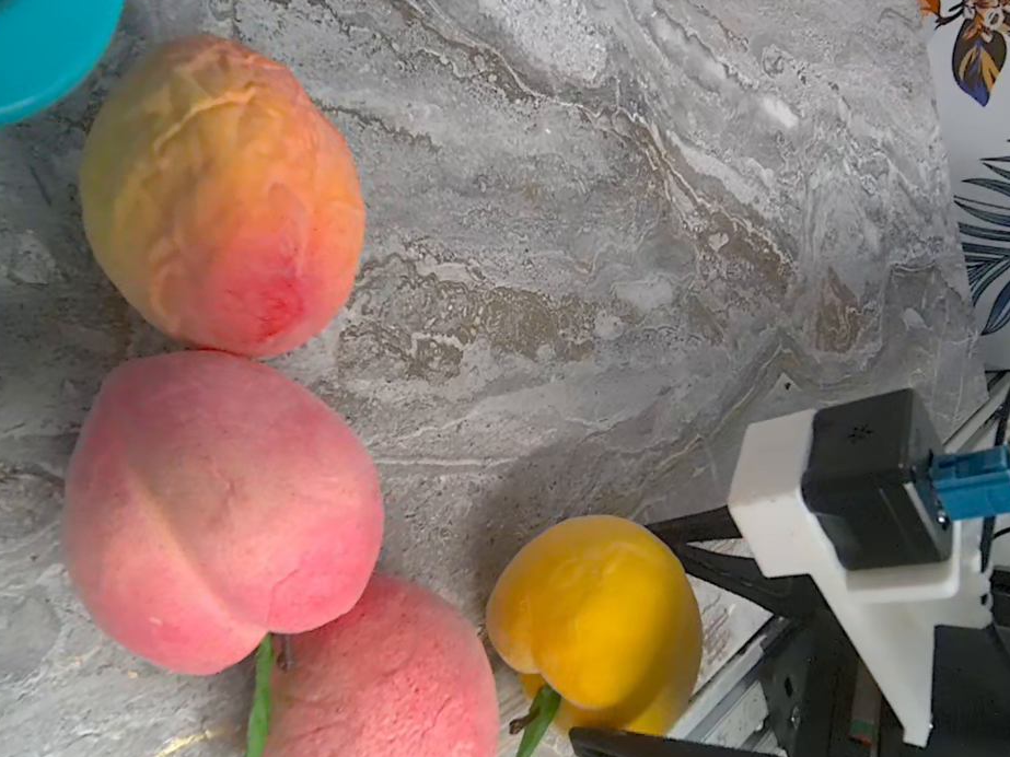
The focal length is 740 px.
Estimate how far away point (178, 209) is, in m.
0.17
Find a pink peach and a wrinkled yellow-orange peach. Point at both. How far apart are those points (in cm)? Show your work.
Pink peach: at (222, 484), depth: about 16.3 cm
Wrinkled yellow-orange peach: at (222, 200), depth: about 16.8 cm
Difference in the image plane: about 6.0 cm
Depth difference = 16.8 - 16.3 = 0.5 cm
Total distance = sqrt(difference in the image plane^2 + depth difference^2) = sqrt(6.0^2 + 0.5^2) = 6.0 cm
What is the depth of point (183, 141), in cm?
16.7
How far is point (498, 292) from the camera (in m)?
0.29
